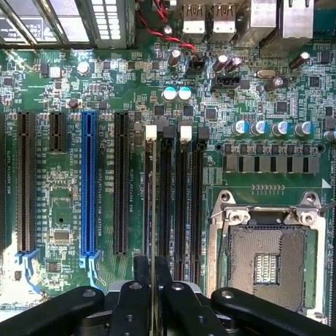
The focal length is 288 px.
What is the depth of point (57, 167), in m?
0.190
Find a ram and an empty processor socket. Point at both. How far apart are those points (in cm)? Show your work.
Ram: pixel (151, 219), depth ≈ 18.8 cm
Empty processor socket: pixel (267, 255), depth ≈ 18.7 cm
Gap across the image ≈ 8.0 cm
Depth gap = 18.8 − 18.7 = 0.1 cm
Distance = √(gap across the image² + depth gap²) = √(8.0² + 0.1²) = 8.0 cm
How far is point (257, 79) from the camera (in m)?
0.186
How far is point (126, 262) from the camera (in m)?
0.190
